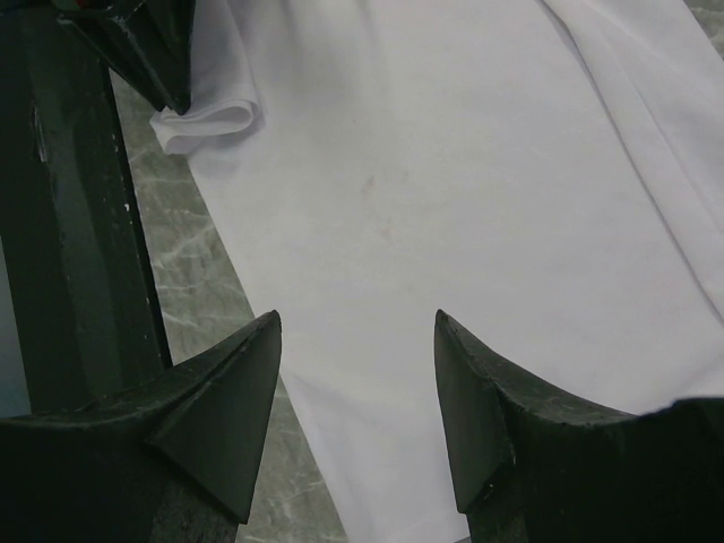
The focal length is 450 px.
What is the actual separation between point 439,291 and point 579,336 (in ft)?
0.310

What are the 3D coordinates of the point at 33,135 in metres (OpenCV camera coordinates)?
(-0.287, -0.114, 0.374)

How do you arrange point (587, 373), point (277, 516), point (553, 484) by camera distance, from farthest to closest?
point (277, 516), point (587, 373), point (553, 484)

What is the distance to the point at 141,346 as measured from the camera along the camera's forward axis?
1.099 ft

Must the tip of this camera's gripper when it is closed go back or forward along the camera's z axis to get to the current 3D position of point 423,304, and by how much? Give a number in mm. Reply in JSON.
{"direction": "forward", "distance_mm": 155}

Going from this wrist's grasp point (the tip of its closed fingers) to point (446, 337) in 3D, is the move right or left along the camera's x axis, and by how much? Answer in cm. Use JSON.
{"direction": "right", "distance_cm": 2.6}

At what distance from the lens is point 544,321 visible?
0.956ft

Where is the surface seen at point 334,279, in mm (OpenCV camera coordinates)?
(-26, 8, 317)

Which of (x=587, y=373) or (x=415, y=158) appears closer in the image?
(x=587, y=373)

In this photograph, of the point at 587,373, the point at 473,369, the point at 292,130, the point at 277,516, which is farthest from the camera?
the point at 292,130

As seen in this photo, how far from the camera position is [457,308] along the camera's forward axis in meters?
0.301

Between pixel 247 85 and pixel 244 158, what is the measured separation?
0.056m

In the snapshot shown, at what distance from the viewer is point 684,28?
11.87 inches

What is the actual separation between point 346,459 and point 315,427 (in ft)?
0.100

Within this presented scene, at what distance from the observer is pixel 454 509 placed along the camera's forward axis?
0.283 metres

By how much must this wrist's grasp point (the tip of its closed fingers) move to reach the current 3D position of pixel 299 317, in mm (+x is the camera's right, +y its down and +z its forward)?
(-46, 16, 169)

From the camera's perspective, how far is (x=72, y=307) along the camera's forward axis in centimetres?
34.8

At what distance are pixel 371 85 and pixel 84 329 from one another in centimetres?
29.1

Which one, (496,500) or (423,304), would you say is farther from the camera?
(423,304)

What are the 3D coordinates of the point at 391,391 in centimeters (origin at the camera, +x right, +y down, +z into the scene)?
(1.4, 8.3, 30.1)

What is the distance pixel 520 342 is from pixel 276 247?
183 millimetres

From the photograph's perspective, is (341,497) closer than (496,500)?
No

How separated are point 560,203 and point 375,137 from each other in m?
0.138

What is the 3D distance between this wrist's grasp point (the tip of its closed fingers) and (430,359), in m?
0.162

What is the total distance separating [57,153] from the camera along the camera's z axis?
368 mm

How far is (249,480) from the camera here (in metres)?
0.112

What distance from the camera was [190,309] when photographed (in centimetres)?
33.5
